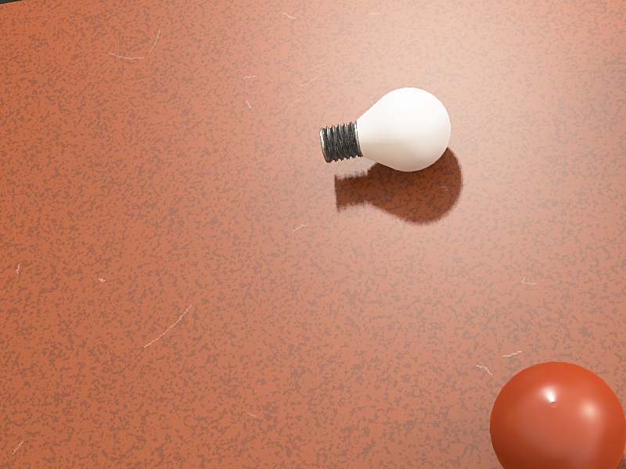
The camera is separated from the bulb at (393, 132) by 38.6 centimeters.
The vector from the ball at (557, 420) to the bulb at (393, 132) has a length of 12.4 centimeters.
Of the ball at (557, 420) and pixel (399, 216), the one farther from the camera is pixel (399, 216).
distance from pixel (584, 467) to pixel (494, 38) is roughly 18.7 centimeters
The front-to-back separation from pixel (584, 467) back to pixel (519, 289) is 6.5 centimeters.
